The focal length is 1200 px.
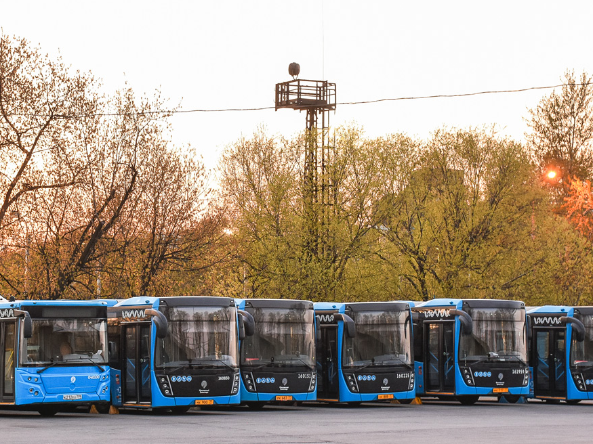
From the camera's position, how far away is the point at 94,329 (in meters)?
29.0

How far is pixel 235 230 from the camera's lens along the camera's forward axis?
6126cm

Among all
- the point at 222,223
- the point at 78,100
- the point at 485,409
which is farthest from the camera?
the point at 222,223

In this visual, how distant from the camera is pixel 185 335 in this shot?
30176 mm

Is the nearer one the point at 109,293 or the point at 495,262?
the point at 109,293

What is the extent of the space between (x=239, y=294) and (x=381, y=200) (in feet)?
27.3

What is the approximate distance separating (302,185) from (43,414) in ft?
99.6

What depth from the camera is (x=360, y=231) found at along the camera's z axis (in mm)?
57778

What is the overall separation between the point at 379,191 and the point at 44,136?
22.2m

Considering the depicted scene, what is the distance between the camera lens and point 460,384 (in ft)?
117

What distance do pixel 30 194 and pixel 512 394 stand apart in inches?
668

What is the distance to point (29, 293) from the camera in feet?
133

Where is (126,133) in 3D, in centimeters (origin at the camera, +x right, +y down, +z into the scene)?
(-615, -320, 4315)

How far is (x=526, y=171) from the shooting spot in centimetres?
5907

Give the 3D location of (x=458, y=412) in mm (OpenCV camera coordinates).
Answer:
(4112, 4854, 30992)

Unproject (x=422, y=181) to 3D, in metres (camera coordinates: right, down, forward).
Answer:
(6.13, -2.00, 58.97)

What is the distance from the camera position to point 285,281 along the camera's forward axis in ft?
186

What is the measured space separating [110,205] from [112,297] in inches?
134

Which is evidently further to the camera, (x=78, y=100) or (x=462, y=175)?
(x=462, y=175)

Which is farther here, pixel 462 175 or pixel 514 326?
pixel 462 175

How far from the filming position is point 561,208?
240 feet

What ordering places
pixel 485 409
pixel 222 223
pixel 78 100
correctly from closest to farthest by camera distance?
pixel 485 409 < pixel 78 100 < pixel 222 223

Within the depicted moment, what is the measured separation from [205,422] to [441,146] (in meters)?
35.3
